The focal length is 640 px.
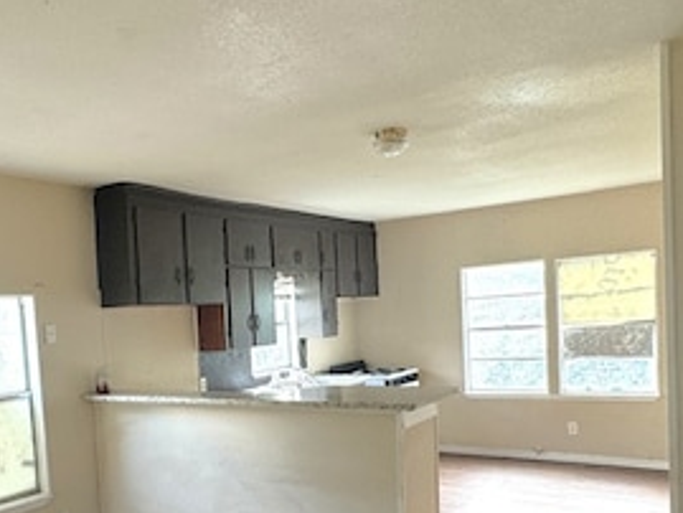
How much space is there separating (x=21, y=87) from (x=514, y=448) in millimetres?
5473

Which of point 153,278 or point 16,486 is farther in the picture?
point 153,278

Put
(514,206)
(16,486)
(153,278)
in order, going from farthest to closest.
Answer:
(514,206)
(153,278)
(16,486)

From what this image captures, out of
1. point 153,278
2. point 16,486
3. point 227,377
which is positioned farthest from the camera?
point 227,377

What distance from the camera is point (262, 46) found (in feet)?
7.49

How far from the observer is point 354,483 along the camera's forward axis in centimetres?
304

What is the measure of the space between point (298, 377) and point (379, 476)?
2.92m

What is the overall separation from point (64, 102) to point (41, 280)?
1.49m

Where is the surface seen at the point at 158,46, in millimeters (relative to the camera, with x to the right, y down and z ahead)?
(-628, -674, 2167)

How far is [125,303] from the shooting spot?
3.96m

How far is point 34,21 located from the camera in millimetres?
1877

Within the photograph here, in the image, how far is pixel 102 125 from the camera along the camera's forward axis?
2.87 meters

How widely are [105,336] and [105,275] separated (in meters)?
0.41

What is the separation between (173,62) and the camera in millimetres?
2304

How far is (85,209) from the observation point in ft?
13.1

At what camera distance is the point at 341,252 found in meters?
6.49

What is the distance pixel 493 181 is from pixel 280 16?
10.9 ft

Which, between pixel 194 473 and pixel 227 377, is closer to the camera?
pixel 194 473

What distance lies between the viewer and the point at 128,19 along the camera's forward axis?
195 cm

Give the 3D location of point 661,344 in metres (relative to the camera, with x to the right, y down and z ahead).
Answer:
(2.55, 0.81, 5.90)

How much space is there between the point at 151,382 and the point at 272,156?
1819mm

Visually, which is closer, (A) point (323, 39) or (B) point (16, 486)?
(A) point (323, 39)

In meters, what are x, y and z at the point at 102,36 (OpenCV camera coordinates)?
(-0.77, -0.68, 2.03)
